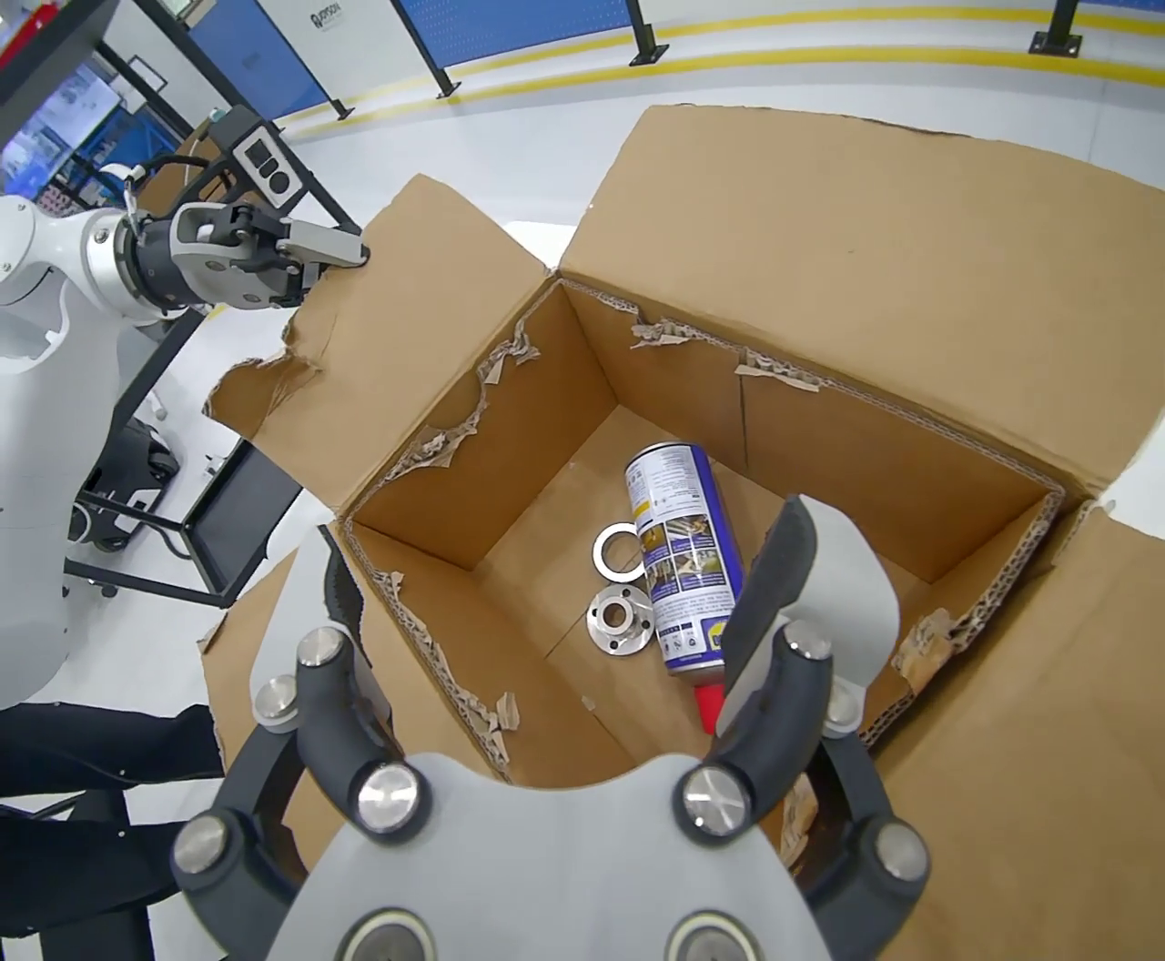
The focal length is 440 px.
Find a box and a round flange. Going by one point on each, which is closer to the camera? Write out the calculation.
Box: pixel (876, 318), depth ≈ 19.3 cm
Round flange: pixel (621, 619), depth ≈ 34.9 cm
Depths: 19.3 < 34.9
Answer: box
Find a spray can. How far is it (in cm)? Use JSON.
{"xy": [693, 569], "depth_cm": 28.3}
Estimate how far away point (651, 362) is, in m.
0.319
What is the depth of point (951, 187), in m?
0.183
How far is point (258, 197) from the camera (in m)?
0.332
